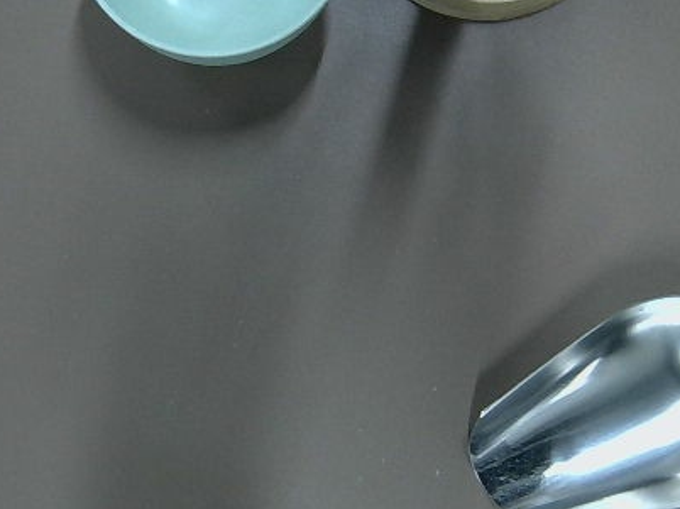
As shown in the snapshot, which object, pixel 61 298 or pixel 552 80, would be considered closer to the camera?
pixel 61 298

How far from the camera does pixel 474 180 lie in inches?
16.60

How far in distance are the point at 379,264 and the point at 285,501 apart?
131mm

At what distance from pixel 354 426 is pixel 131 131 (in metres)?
0.197

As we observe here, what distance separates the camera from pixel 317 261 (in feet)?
1.352

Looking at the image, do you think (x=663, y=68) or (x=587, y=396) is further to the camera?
(x=663, y=68)

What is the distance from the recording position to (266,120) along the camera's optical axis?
420 millimetres

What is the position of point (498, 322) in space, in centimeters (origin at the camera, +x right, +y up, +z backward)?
(8.2, -3.5, -41.4)

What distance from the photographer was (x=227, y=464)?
1.302ft

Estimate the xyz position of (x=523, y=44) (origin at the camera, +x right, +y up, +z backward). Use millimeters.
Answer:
(98, 113, -432)

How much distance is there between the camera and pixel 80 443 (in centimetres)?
39.4

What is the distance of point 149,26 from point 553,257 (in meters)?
0.240

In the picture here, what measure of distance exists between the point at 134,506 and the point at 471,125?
0.872 feet

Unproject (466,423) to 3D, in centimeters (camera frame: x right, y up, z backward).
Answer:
(6.4, -8.7, -40.6)

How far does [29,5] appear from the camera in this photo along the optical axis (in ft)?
1.380

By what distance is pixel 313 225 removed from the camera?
414mm

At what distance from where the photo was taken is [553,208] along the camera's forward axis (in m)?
0.422

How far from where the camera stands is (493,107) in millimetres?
427

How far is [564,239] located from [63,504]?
29.4 cm
